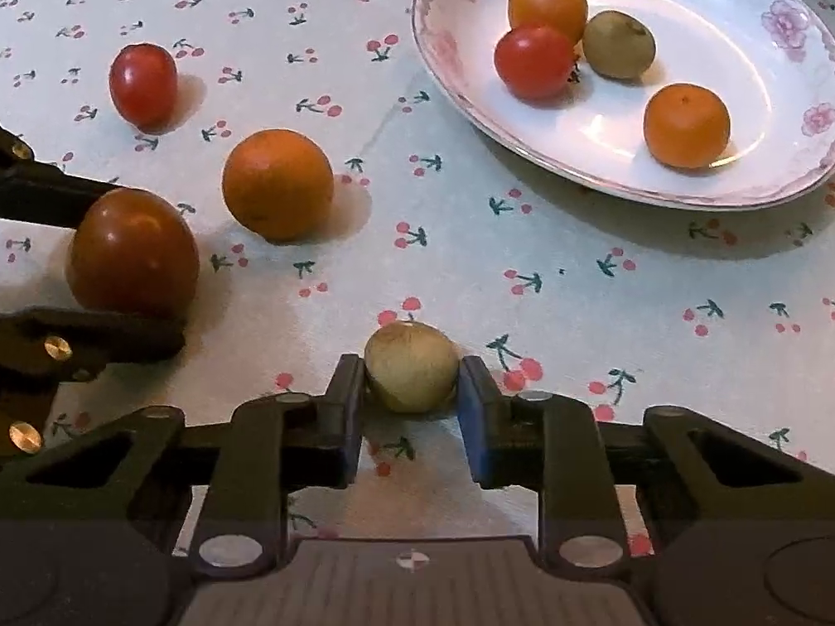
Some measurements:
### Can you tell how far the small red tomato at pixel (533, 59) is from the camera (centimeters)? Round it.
21 centimeters

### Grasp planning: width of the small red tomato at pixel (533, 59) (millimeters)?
29 millimeters

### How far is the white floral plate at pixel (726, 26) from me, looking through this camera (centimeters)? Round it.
25 centimeters

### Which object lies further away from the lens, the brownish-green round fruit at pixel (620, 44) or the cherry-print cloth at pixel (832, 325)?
The brownish-green round fruit

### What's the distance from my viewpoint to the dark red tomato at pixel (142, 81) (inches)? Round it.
9 inches

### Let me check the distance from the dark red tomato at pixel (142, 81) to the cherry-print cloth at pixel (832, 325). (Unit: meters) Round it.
0.27 meters

